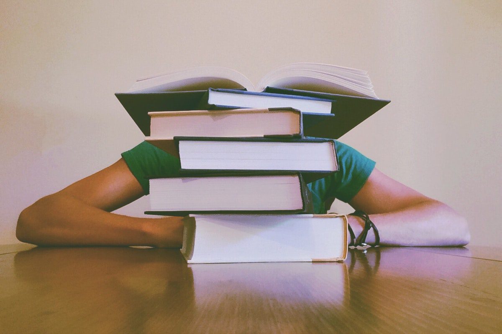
Prompt: Does the gap between the lens and the book with white pages at pixel <271, 78> exceed 0.2 metres?
A: No
B: Yes
Response: B: Yes

Prompt: When you look at this picture and think about how far things are from the camera, which would you say is nearer, the book with dark cover at pixel <311, 121> or the spot at pixel <103, 221>?
A: the book with dark cover at pixel <311, 121>
B: the spot at pixel <103, 221>
Response: A: the book with dark cover at pixel <311, 121>

Prompt: The spot at pixel <68, 220> vs the spot at pixel <273, 134>, which is nearer the lens?
A: the spot at pixel <68, 220>
B: the spot at pixel <273, 134>
Response: B: the spot at pixel <273, 134>

Prompt: From where this photo was taken, how far away is the spot at pixel <429, 231>?
A: 0.652 metres
B: 1.259 metres
C: 0.337 metres
Response: A: 0.652 metres

Prompt: dist the book with dark cover at pixel <311, 121> to the book with white pages at pixel <271, 78>?
A: 0.103 metres
B: 0.042 metres
C: 0.027 metres
D: 0.066 metres
Response: D: 0.066 metres

